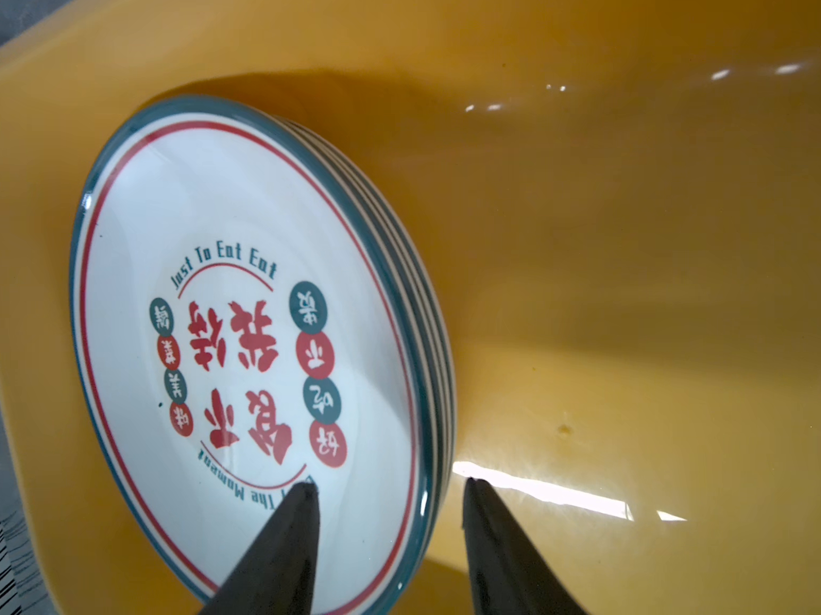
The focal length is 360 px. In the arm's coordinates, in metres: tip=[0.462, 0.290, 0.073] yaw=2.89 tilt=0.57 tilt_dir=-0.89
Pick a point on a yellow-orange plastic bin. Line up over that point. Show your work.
Yellow-orange plastic bin: pixel (664, 254)
Spot straight below the gripper: (404, 471)
Offset right in the picture ~ 0.064 m
Offset up in the picture ~ 0.060 m
Picture right, in the arm's axes = (cos(yaw), sin(yaw)) = (cos(2.89), sin(2.89)) = (-0.969, 0.249)
Picture up, in the arm's axes = (-sin(yaw), cos(yaw)) = (-0.249, -0.969)
Move = offset right * picture right + offset up * picture up = 0.064 * (-0.969, 0.249) + 0.060 * (-0.249, -0.969) = (-0.077, -0.042) m
New position = tip + move = (0.462, 0.290) + (-0.077, -0.042) = (0.385, 0.248) m
Distance to move = sqrt((-0.077)**2 + (-0.042)**2) = 0.088 m
Lined up before the move (within 0.02 m)? 0.088 >= 0.02, so no
